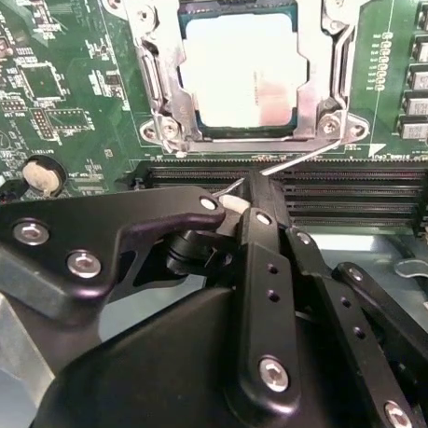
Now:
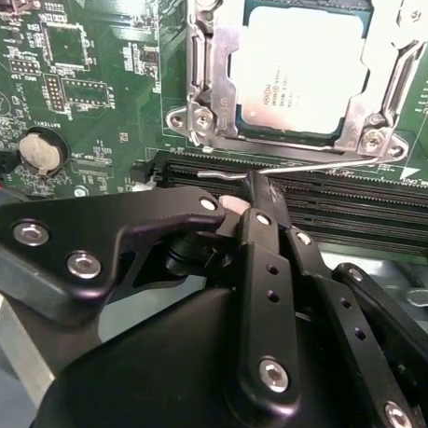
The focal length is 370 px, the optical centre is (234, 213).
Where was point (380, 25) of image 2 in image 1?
[308, 17]
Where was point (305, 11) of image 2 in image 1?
[234, 17]
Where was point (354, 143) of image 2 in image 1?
[312, 129]
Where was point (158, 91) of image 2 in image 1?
[128, 109]
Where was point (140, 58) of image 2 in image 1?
[105, 82]
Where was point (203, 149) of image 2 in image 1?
[177, 154]
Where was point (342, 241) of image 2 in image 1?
[325, 222]
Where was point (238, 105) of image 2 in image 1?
[196, 111]
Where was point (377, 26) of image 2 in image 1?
[305, 18]
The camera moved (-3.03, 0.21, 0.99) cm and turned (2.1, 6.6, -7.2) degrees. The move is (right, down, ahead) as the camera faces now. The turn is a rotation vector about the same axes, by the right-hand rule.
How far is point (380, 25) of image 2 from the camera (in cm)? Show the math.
In image 1: (308, 17)
Lens distortion: small
Without the rotation = (308, 17) rotated by (-2.1, -6.6, 7.2) degrees = (286, 45)
Disparity in x = 286 - 380 = -94 px
Pixels from centre = 286 - 234 = 52 px
Depth = (focal length * move right - pixels from centre * move ahead) / disparity = (370 * (-3.03) - 52 * 0.99) / (-94) = (-1121.1 - 51.48) / (-94) = -1172.58 / (-94) = 12.5 cm
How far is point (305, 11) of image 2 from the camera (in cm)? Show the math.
In image 1: (234, 17)
Lens distortion: small
Without the rotation = (234, 17) rotated by (-2.1, -6.6, 7.2) degrees = (215, 32)
Disparity in x = 215 - 305 = -90 px
Pixels from centre = 215 - 234 = -19 px
Depth = (focal length * move right - pixels from centre * move ahead) / disparity = (370 * (-3.03) - (-19) * 0.99) / (-90) = (-1121.1 - (-18.81)) / (-90) = -1102.29 / (-90) = 12.2 cm
